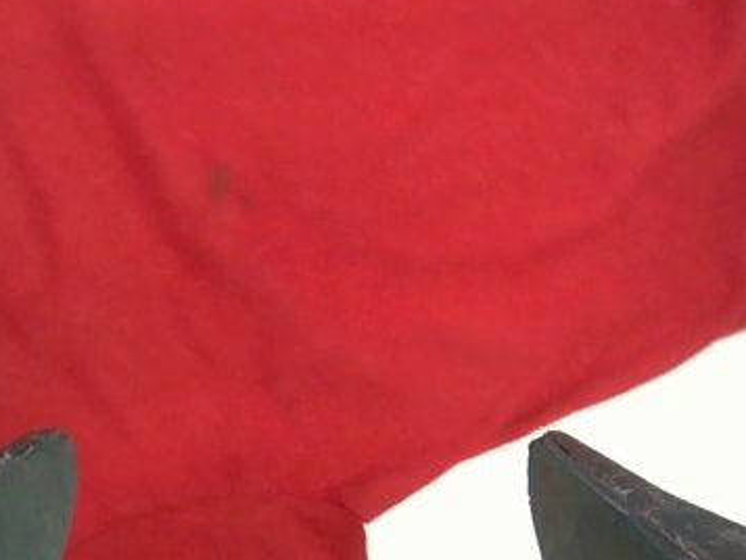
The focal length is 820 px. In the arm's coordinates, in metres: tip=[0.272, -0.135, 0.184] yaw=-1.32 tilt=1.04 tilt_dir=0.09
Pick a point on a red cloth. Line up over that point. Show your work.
Red cloth: at (289, 170)
Spot straight below the gripper: (204, 454)
Gap right in the image ≈ 0.032 m
Gap up in the image ≈ 0.115 m
Image right, in the arm's axes = (cos(yaw), sin(yaw)) = (cos(-1.32), sin(-1.32)) = (0.248, -0.969)
Image up, in the arm's axes = (-sin(yaw), cos(yaw)) = (0.969, 0.248)
Move = gap right × image right + gap up × image up = 0.032 × (0.248, -0.969) + 0.115 × (0.969, 0.248) = (0.119, -0.002) m
Target = tip + move = (0.272, -0.135) + (0.119, -0.002) = (0.391, -0.137) m
Length of the move = √(0.119² + (-0.002)²) = 0.119 m
Lined up already (within 0.02 m)? 0.119 ≥ 0.02, so no
